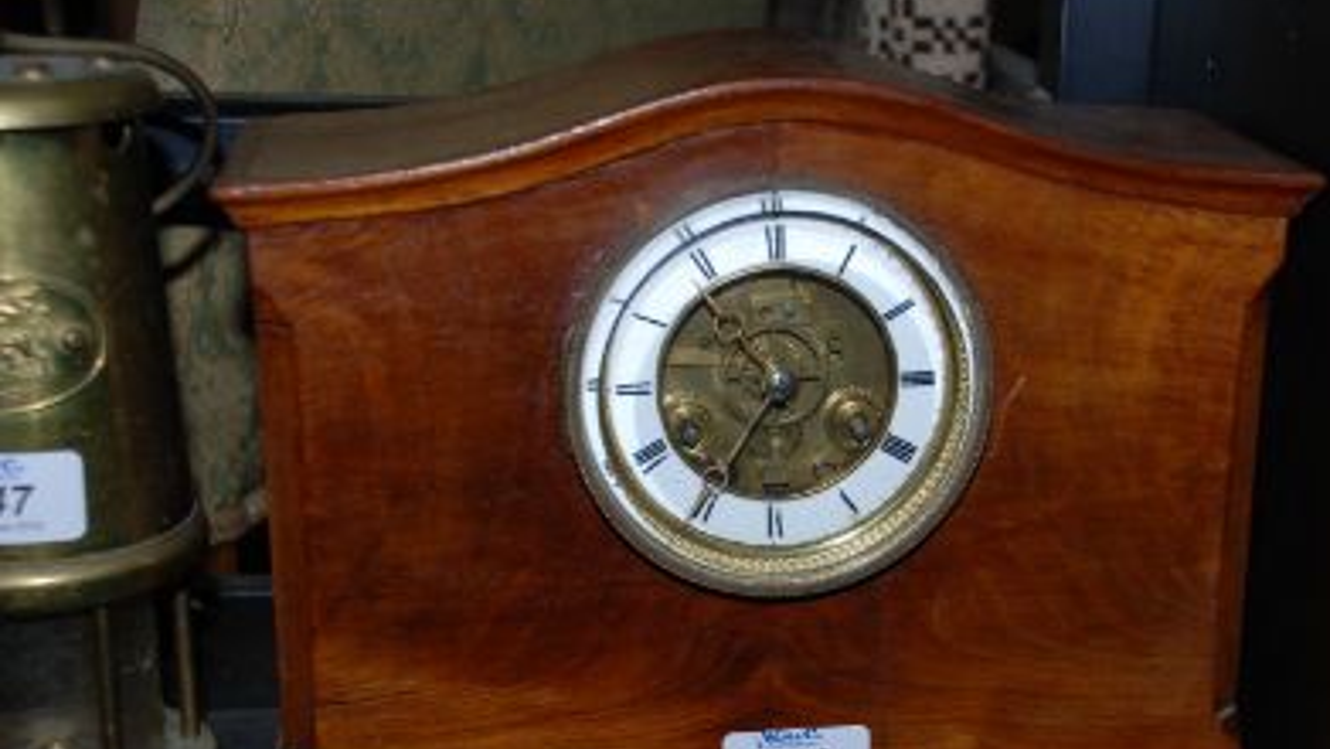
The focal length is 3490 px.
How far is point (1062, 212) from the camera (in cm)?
89.8
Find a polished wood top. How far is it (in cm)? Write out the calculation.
Pixel: (716, 103)
Edges: (246, 134), (1297, 165)
Span in pixels = sqrt((1297 - 246)**2 + (165 - 134)**2) = 1051 px
Physical span ~ 26.6 cm
Distance = focal length * physical span / span in pixels = 3490 * 26.6 / 1051 = 88.3 cm
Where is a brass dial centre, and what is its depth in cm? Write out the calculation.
Pixel: (777, 383)
Edges: (665, 417), (892, 352)
Span in pixels = sqrt((892 - 665)**2 + (417 - 352)**2) = 236 px
Physical span ~ 6.1 cm
Distance = focal length * physical span / span in pixels = 3490 * 6.1 / 236 = 90.2 cm
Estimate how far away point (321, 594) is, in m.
0.897
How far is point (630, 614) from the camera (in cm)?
90.9
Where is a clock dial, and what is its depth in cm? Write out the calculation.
Pixel: (780, 393)
Edges: (583, 471), (977, 314)
Span in pixels = sqrt((977 - 583)**2 + (471 - 314)**2) = 424 px
Physical span ~ 10.9 cm
Distance = focal length * physical span / span in pixels = 3490 * 10.9 / 424 = 89.7 cm
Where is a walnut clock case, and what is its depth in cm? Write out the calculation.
Pixel: (750, 505)
Edges: (280, 556), (1250, 454)
Span in pixels = sqrt((1250 - 280)**2 + (556 - 454)**2) = 975 px
Physical span ~ 25.3 cm
Distance = focal length * physical span / span in pixels = 3490 * 25.3 / 975 = 90.6 cm
